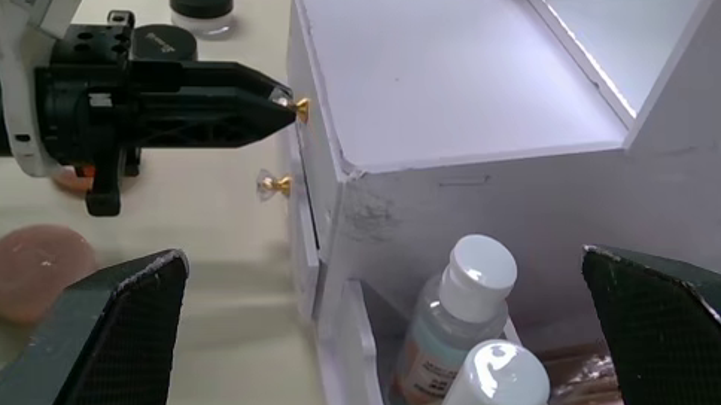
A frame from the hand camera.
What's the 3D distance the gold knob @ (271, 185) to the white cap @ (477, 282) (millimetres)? Around 159mm
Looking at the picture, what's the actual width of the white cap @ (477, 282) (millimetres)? Around 21mm
